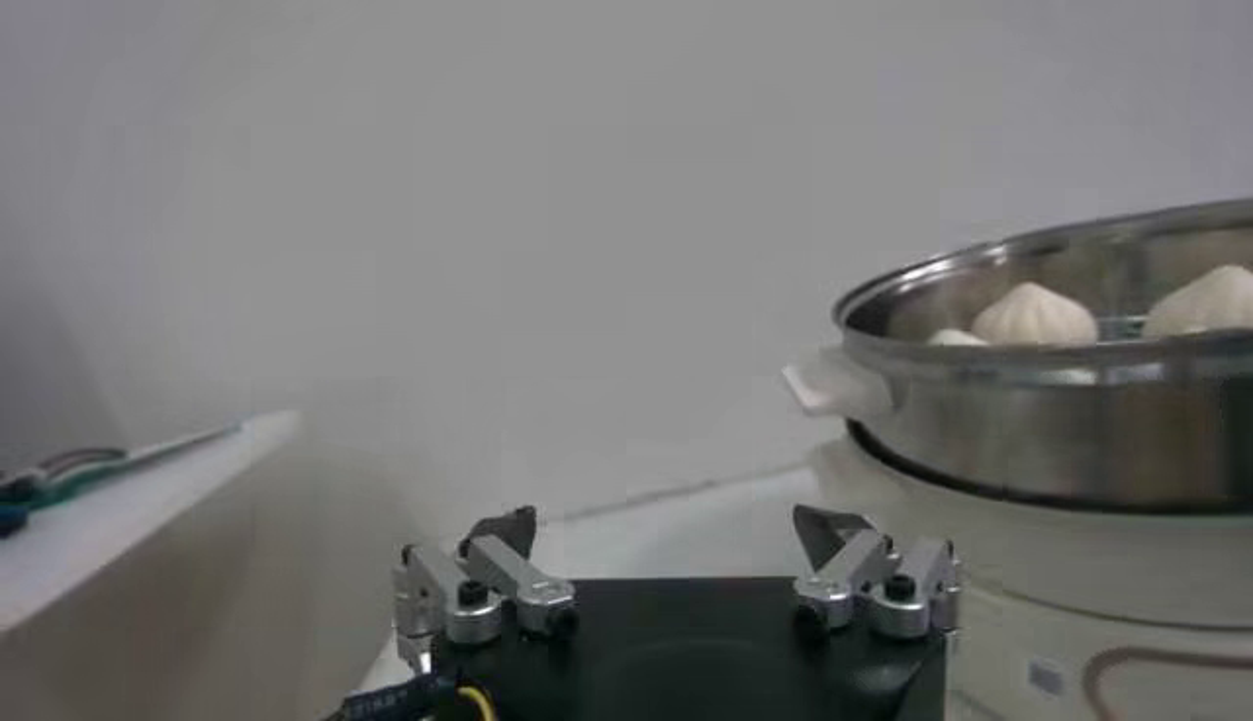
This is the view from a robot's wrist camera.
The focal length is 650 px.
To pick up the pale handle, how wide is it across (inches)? 2.2
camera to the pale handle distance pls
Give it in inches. 13.7
